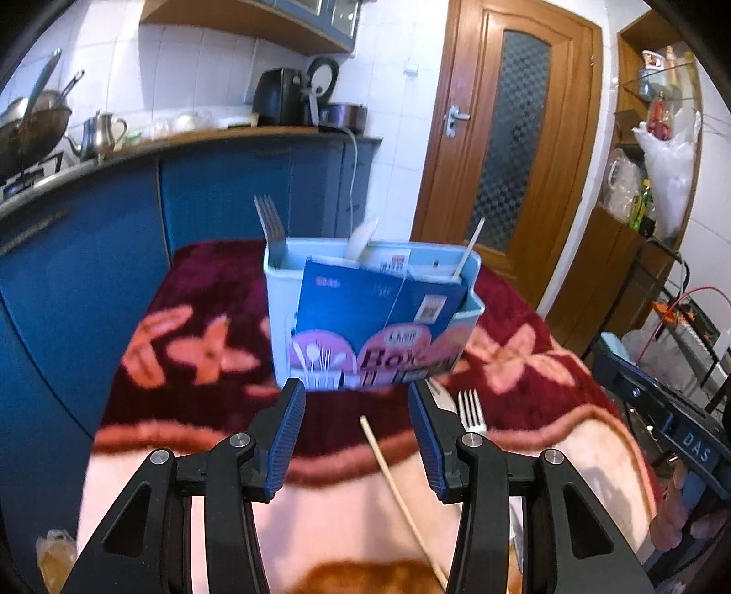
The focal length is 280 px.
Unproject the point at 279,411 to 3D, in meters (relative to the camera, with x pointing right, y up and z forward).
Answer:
(-0.028, -0.035, 0.092)

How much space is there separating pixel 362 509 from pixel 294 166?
913 mm

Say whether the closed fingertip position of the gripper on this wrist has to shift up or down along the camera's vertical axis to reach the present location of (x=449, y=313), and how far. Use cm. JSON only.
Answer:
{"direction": "up", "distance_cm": 3.4}

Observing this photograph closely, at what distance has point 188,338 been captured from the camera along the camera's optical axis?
267 mm

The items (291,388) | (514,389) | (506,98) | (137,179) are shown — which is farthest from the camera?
(506,98)

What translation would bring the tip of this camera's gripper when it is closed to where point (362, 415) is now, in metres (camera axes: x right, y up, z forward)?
(0.003, -0.051, 0.096)

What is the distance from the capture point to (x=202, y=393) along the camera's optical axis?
21.6 centimetres

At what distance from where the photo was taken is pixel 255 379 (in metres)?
0.260

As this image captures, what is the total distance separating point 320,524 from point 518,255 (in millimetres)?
1586

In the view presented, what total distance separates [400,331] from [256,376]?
15.1 cm

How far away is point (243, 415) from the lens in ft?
0.675

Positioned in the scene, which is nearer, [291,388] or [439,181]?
[291,388]

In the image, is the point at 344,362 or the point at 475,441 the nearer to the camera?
the point at 475,441

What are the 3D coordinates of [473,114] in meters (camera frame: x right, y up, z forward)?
(0.566, 0.984, 1.058)

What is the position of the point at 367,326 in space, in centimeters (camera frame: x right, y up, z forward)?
(0.6, -1.0, 20.3)

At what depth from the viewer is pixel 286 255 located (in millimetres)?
227

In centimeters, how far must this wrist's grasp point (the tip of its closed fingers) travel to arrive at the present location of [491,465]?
7.7

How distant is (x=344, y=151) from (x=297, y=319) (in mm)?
1111

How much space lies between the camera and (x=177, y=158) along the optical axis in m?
0.420

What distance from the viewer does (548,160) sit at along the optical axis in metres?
1.038

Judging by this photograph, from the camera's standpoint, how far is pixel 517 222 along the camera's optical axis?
1.277 metres

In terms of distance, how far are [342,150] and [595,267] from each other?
4.029 feet

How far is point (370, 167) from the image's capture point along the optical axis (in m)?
1.422

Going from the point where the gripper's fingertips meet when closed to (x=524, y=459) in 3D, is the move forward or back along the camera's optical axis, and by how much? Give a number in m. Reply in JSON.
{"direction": "back", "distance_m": 0.062}

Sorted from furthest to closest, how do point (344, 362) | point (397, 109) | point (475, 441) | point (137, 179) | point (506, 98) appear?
point (397, 109) → point (506, 98) → point (137, 179) → point (344, 362) → point (475, 441)

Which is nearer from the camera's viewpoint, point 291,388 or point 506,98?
point 291,388

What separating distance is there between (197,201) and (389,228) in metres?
1.223
